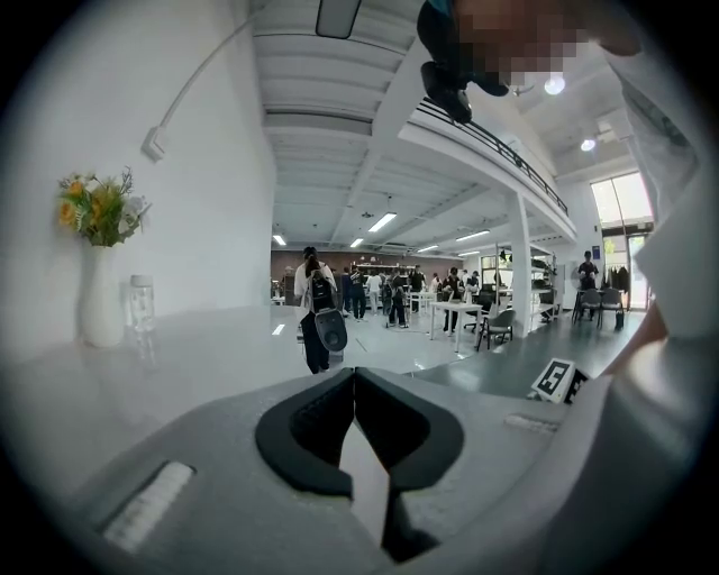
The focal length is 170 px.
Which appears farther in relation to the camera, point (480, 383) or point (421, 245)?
point (421, 245)

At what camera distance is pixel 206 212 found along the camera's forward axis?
0.688 meters

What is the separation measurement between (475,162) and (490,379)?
2.659 meters

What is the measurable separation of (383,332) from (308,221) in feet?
11.412

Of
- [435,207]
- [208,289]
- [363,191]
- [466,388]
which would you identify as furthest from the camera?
[435,207]

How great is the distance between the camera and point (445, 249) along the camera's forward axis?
4.639 metres

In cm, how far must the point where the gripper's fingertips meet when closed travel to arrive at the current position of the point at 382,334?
371.9

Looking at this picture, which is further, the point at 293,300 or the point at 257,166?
the point at 293,300

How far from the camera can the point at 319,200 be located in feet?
11.049

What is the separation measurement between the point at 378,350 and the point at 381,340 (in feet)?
1.536

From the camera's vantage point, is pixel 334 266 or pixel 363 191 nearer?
pixel 363 191

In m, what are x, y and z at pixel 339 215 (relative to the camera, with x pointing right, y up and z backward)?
(-0.406, 1.718, -4.022)

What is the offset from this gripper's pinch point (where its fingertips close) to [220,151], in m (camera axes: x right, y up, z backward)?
(-0.820, 0.853, -0.577)

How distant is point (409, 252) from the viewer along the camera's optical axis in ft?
15.056

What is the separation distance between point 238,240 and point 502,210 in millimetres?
5085

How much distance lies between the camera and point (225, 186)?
2.768 feet

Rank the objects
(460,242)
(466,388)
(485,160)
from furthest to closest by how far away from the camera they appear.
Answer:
1. (460,242)
2. (485,160)
3. (466,388)

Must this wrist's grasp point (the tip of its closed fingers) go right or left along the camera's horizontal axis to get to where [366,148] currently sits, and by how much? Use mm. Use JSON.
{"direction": "right", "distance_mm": 135}

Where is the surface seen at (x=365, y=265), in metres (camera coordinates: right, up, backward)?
(0.248, 0.482, -4.398)

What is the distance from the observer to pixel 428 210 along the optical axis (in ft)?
12.324

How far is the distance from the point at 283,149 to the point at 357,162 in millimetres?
1071

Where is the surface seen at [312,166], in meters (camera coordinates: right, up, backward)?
(-0.665, 1.806, -2.255)

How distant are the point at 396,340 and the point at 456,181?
3.220 meters

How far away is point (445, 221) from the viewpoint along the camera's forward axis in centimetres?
403.2

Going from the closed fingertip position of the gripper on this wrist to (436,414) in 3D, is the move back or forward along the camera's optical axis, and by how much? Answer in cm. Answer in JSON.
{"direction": "back", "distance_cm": 5.5}

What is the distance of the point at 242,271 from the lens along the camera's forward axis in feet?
4.069

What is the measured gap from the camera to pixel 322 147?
1.864m
